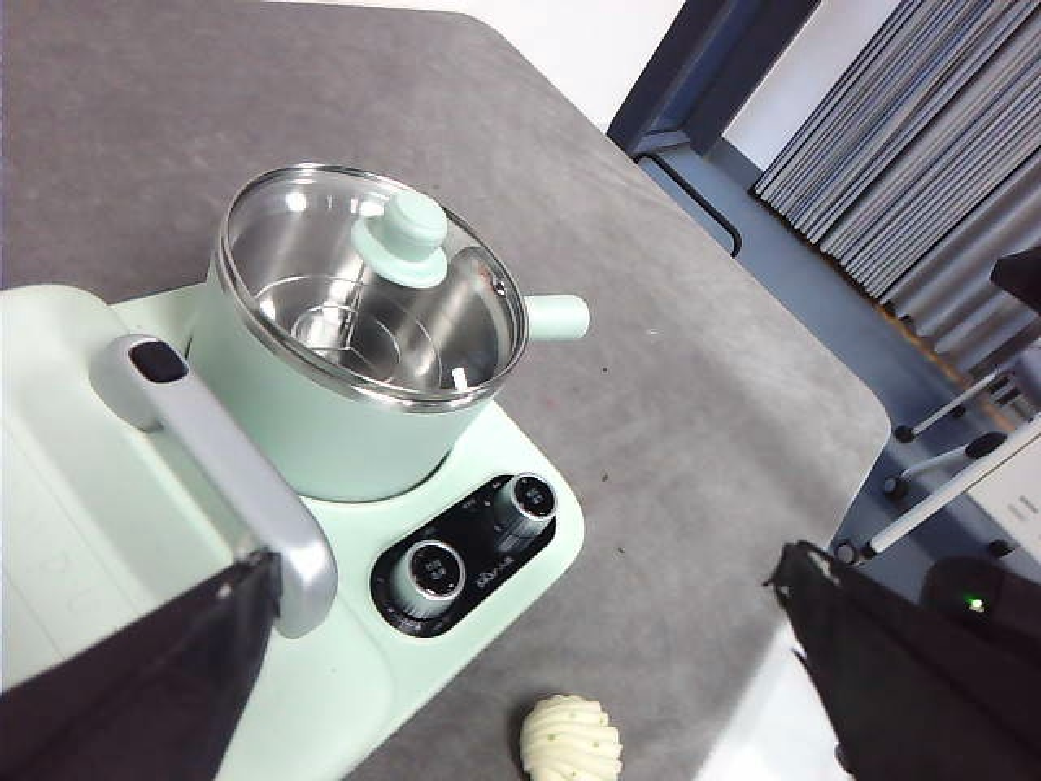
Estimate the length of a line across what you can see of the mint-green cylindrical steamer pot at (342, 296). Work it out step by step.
Actual size ≈ 15.8 cm
Opposite edges: (246, 186), (466, 425)
Size in the image = √((466 − 246)² + (425 − 186)²) = 325 px
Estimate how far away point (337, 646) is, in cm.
29.9
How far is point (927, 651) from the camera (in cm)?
8.4
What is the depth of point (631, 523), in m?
0.56
